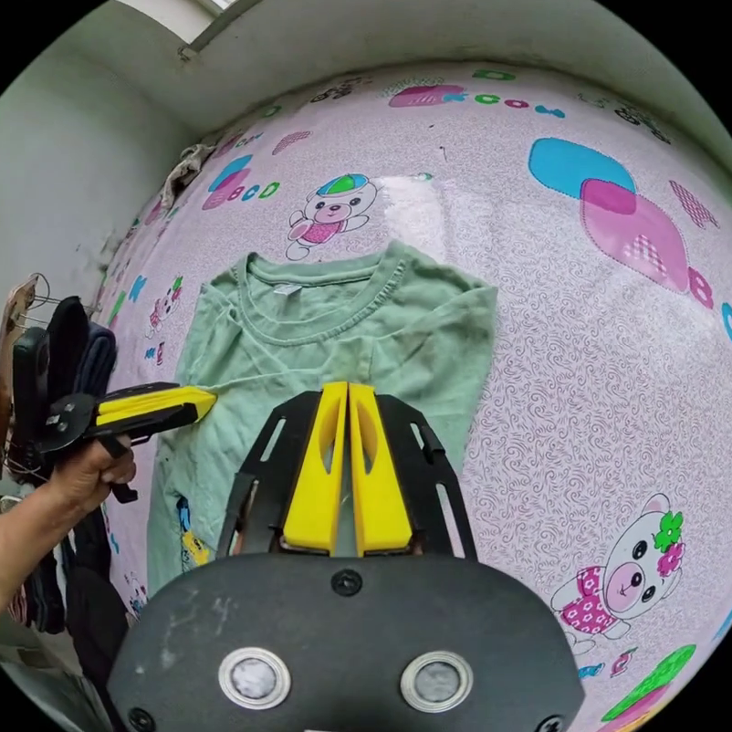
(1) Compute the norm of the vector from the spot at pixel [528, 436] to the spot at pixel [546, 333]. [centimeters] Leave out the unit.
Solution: 12.3
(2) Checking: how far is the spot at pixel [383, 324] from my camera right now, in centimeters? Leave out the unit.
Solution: 34.5
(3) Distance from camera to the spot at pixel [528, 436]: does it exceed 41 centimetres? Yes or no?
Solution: no
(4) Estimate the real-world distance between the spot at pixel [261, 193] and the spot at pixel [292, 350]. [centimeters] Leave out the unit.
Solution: 54.1
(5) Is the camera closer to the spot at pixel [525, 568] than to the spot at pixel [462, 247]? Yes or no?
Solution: yes
